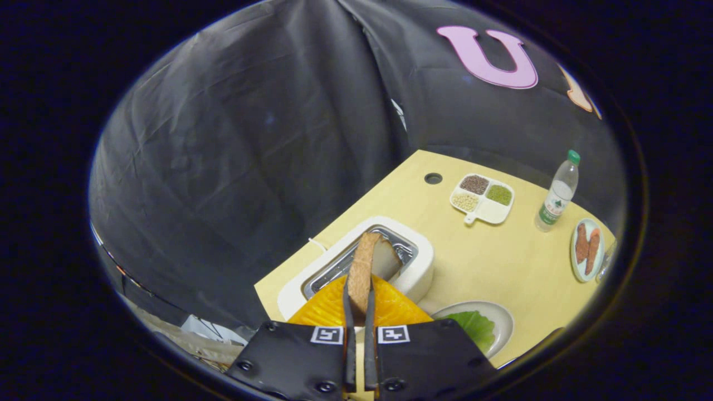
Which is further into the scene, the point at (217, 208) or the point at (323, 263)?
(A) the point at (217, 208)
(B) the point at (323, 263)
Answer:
(A)
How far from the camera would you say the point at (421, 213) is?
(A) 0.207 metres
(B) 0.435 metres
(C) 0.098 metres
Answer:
(B)
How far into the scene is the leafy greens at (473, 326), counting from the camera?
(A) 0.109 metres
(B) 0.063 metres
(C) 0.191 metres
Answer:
(C)
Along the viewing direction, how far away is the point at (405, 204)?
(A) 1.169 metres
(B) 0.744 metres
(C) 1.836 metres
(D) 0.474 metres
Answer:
(D)
